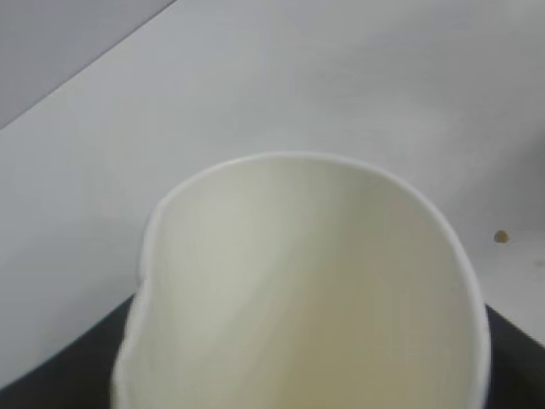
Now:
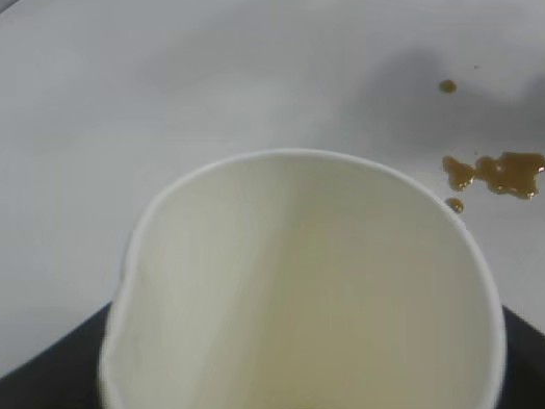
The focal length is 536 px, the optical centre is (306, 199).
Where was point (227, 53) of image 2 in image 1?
[390, 62]
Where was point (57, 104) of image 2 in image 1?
[222, 94]
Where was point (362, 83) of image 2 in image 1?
[530, 125]
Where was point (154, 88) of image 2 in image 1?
[310, 92]
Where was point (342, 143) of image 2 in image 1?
[486, 194]
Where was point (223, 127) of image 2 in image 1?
[366, 149]
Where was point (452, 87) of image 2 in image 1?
out of view
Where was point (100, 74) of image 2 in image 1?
[265, 67]
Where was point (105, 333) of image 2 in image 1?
on the gripper
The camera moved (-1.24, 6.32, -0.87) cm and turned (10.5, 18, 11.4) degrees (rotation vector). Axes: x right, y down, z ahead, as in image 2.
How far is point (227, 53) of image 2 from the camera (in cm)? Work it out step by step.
Same point in image 1: (390, 62)
Lens distortion: small
Without the rotation = (390, 62) rotated by (-10.5, -18, -11.4) degrees = (202, 166)
Shift in y = 166 - 53 = 113 px
Pixels from centre = 166 - 199 = -33 px
Depth = (focal length * move down - pixels from centre * move ahead) / shift = (536 * 6.32 - (-33) * (-0.87)) / 113 = (3387.52 - 28.71) / 113 = 3358.81 / 113 = 29.7 cm
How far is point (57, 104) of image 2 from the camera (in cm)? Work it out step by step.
Same point in image 1: (222, 94)
Lens distortion: small
Without the rotation = (222, 94) rotated by (-10.5, -18, -11.4) degrees = (26, 226)
Shift in y = 226 - 104 = 122 px
Pixels from centre = 226 - 199 = 27 px
Depth = (focal length * move down - pixels from centre * move ahead) / shift = (536 * 6.32 - 27 * (-0.87)) / 122 = (3387.52 - (-23.49)) / 122 = 3411.01 / 122 = 28.0 cm
